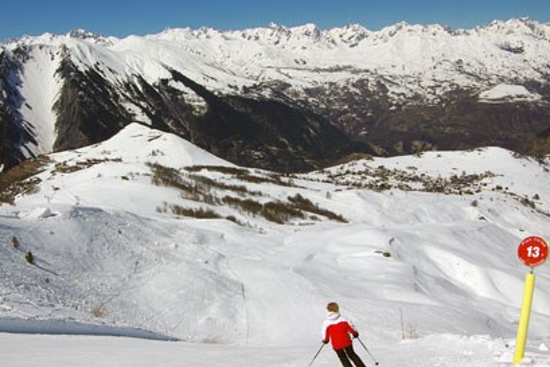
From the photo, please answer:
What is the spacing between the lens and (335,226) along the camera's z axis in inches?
1738

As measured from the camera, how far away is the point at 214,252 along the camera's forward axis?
3039cm

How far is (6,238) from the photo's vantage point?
21437 millimetres

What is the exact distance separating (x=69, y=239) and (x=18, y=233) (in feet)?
8.12

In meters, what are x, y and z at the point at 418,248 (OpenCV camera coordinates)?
(9.86, 4.48, 37.85)

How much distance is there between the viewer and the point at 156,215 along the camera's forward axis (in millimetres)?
45732

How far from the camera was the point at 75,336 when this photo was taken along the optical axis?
1422 cm

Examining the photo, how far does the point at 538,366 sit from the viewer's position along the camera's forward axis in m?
7.94

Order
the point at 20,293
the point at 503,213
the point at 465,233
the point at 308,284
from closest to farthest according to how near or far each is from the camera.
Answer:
the point at 20,293 → the point at 308,284 → the point at 465,233 → the point at 503,213

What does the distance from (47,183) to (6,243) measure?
44.5 m

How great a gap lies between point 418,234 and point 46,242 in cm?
2754

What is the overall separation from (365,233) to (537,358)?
90.6ft

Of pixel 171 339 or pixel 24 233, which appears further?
pixel 24 233

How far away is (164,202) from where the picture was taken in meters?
52.4

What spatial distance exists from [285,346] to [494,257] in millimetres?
28065

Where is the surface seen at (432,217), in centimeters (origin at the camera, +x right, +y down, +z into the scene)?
(1872, 408, 6594)

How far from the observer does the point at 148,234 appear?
96.5ft

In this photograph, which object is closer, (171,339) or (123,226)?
(171,339)

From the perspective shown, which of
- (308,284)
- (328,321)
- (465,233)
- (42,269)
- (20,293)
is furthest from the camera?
(465,233)

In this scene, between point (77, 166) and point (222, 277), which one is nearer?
point (222, 277)

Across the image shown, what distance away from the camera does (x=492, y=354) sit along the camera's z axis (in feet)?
35.0

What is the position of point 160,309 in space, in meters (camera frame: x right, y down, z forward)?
(-4.72, 5.21, 21.81)

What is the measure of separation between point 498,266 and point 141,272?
80.9 ft
